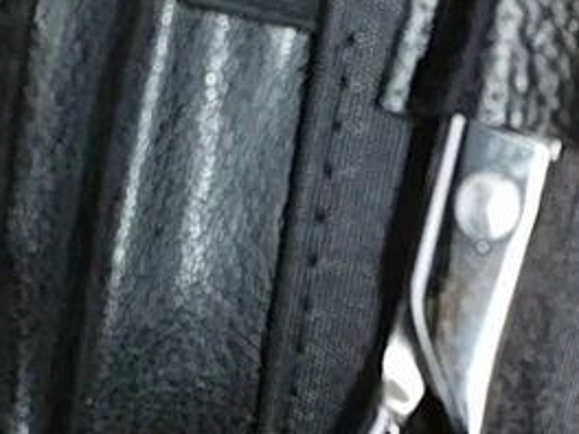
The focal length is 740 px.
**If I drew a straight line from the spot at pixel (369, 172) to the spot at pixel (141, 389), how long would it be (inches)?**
1.4 inches

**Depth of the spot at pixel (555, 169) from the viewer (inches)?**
3.2 inches

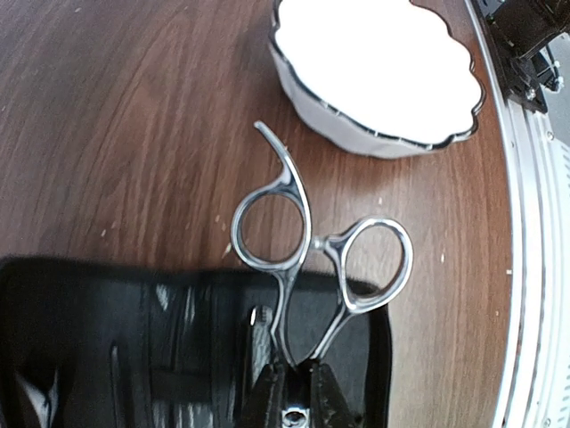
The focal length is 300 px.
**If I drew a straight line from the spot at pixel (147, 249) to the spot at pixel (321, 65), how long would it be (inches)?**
5.3 inches

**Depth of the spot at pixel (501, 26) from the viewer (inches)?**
8.7 inches

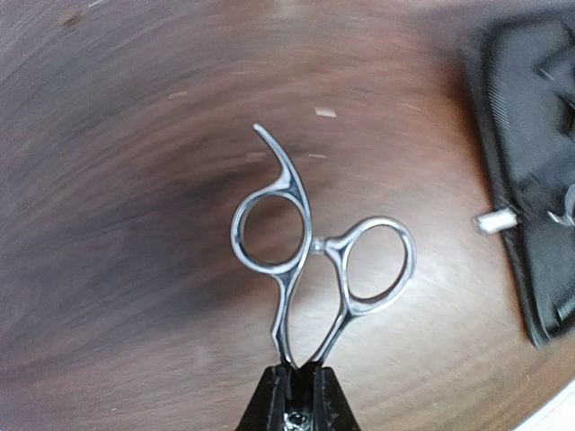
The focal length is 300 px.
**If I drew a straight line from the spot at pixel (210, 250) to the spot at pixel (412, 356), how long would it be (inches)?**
5.0 inches

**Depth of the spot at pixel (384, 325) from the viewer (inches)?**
5.9 inches

